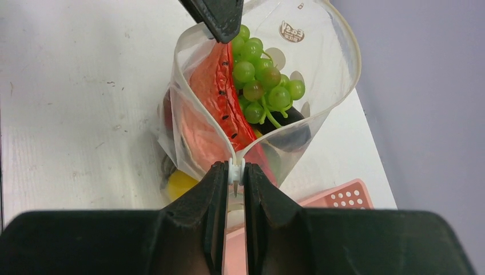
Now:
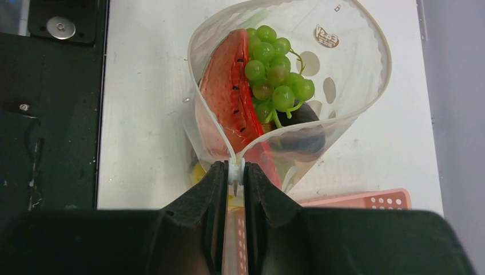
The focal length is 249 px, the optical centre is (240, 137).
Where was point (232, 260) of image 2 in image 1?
out of view
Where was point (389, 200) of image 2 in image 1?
[348, 193]
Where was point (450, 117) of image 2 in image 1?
[378, 106]
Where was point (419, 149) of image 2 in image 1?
[360, 140]
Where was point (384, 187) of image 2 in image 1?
[340, 182]
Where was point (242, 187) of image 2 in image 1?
moved
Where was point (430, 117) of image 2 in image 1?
[362, 109]
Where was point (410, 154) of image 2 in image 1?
[354, 146]
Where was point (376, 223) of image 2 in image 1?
on the gripper
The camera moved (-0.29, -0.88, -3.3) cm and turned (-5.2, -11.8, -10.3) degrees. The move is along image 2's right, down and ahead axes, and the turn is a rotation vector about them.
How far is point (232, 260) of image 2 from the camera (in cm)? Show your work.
In image 1: out of view, so can't triangulate
Estimated depth ≈ 32.3 cm
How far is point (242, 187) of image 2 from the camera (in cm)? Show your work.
In image 1: it moved, so can't triangulate
Estimated depth ≈ 13.3 cm
